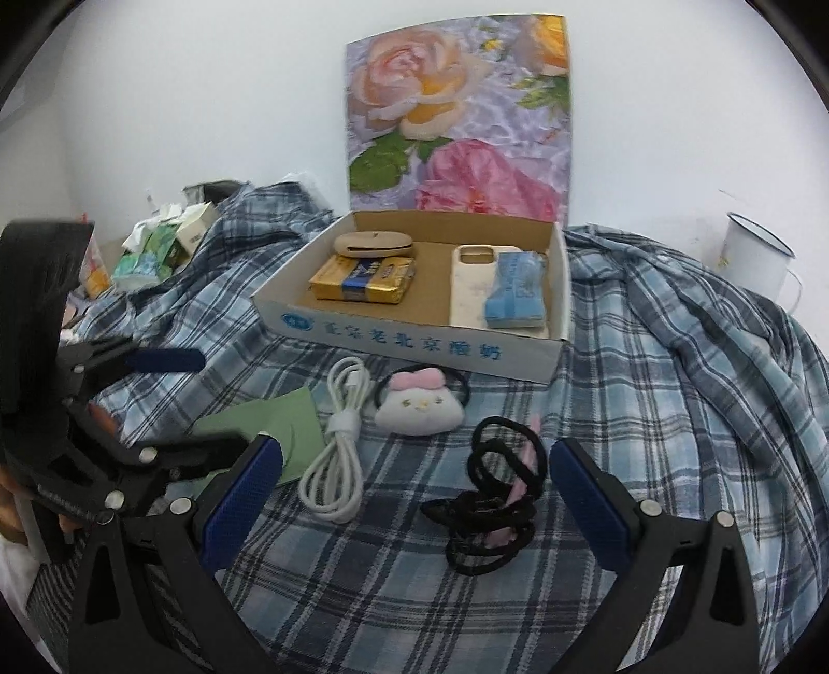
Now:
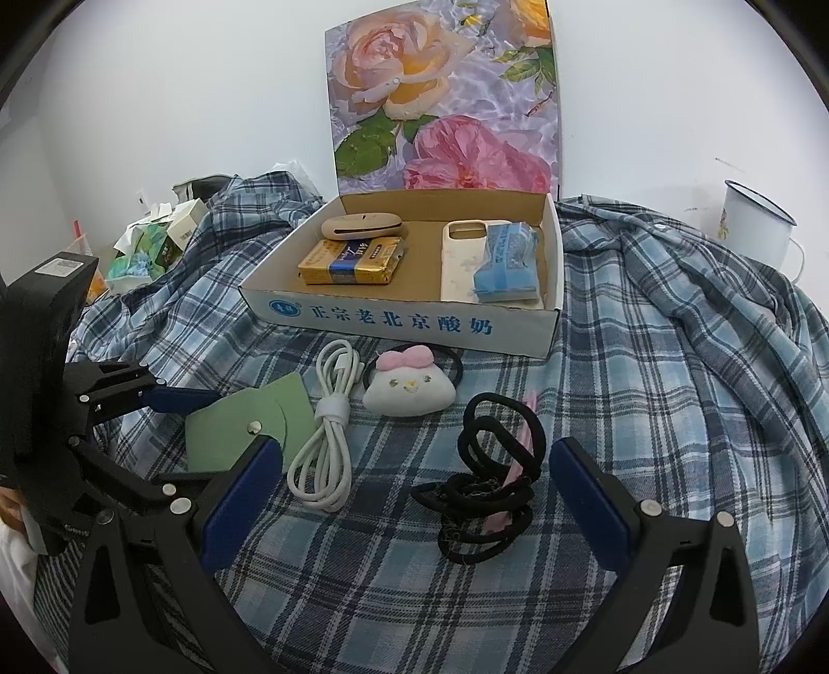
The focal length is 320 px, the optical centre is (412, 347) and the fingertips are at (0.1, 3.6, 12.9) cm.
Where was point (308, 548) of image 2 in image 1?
[318, 557]
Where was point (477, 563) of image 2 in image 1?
[480, 575]
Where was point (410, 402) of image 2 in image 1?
[421, 421]
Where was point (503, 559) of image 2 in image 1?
[505, 571]
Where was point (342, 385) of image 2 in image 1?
[354, 401]
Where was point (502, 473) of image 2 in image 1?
[505, 491]
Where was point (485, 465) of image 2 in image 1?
[490, 484]
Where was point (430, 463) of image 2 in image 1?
[438, 481]
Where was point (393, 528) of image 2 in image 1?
[401, 540]
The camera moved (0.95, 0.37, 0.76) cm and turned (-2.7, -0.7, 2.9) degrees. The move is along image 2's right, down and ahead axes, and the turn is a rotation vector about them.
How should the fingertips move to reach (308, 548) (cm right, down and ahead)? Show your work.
Same point in image 1: (318, 557)
Lens distortion: too large to triangulate
Depth ≈ 12.3 cm
Right of the camera ≈ -4.9 cm
Down from the camera ≈ 9.5 cm
Offset = (right, down, depth) − fingertips = (-4.9, 9.5, 12.3) − (0.1, 3.6, 12.9) = (-5.0, 5.9, -0.6) cm
Between the fingers? no
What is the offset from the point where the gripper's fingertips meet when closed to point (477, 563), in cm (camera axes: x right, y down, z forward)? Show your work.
Same point in image 1: (480, 575)
Lens distortion: too large to triangulate
Depth ≈ 11.0 cm
Right of the camera ≈ 2.7 cm
Down from the camera ≈ 9.1 cm
Offset = (right, down, depth) − fingertips = (2.7, 9.1, 11.0) − (0.1, 3.6, 12.9) = (2.6, 5.5, -1.9) cm
Between the fingers? no
